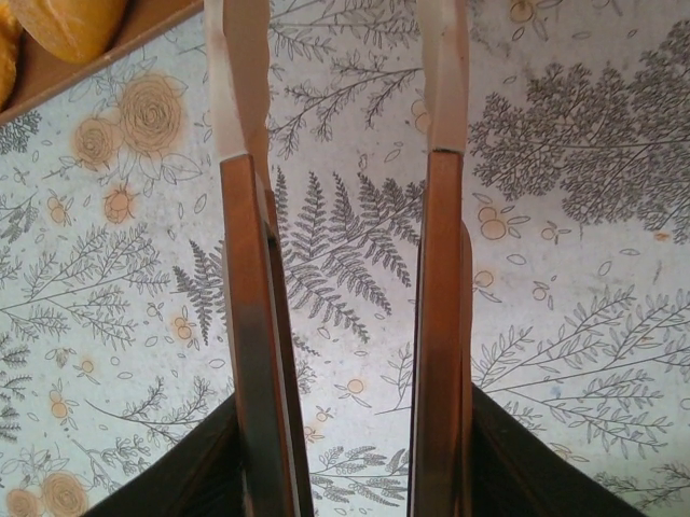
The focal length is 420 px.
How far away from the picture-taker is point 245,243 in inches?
3.08

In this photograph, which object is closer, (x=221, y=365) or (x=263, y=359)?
(x=263, y=359)

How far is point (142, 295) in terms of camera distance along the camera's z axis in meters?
0.250

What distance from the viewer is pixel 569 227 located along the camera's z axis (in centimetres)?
19.1

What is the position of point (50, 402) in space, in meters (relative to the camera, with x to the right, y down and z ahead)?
(-0.199, 0.094, 0.279)

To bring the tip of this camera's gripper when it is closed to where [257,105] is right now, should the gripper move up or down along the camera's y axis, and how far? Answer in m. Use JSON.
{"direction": "up", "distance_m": 0.066}

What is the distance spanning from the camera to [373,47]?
0.656ft

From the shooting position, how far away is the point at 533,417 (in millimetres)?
206

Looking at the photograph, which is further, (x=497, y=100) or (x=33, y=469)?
(x=33, y=469)

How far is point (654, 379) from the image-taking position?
191 millimetres

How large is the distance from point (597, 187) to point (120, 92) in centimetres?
25.3

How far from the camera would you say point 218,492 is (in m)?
0.065

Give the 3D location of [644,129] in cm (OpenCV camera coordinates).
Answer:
(12.8, -5.7, 17.8)

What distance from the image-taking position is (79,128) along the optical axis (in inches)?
9.62

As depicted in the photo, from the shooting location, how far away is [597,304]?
0.192m

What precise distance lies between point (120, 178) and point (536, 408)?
0.847 ft

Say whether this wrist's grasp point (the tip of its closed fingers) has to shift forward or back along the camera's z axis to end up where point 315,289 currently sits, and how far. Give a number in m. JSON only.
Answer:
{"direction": "forward", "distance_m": 0.128}

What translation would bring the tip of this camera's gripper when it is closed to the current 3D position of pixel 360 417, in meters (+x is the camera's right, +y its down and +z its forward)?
(0.006, 0.052, 0.132)

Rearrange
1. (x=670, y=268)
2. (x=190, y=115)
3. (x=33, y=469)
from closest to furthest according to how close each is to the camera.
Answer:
(x=670, y=268) → (x=190, y=115) → (x=33, y=469)

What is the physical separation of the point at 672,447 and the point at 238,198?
0.228 meters

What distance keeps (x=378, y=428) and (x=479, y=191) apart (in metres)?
0.134

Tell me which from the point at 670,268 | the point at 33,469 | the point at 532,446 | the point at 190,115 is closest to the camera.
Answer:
the point at 532,446

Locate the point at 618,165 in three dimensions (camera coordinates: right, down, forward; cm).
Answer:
(11.9, -4.3, 18.3)

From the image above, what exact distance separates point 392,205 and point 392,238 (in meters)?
0.017

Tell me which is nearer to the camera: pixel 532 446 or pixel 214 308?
pixel 532 446

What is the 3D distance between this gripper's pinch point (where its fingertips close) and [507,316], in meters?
0.131
